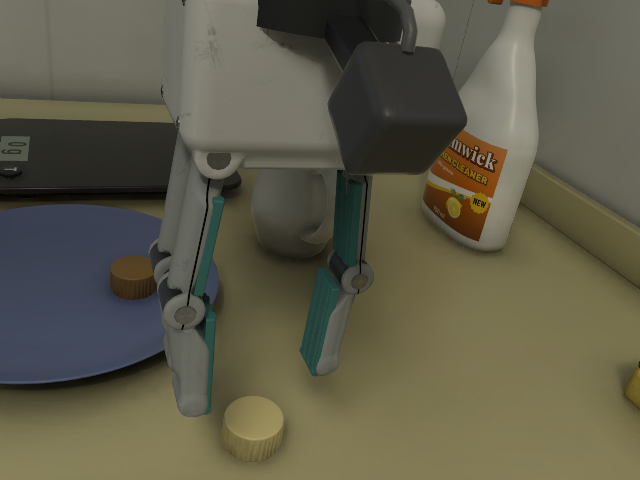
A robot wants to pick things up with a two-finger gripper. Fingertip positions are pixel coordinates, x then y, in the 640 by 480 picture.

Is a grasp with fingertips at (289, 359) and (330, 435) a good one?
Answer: No

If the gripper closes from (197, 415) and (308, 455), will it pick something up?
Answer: Yes

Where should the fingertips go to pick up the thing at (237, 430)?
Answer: [[201, 428], [302, 439]]

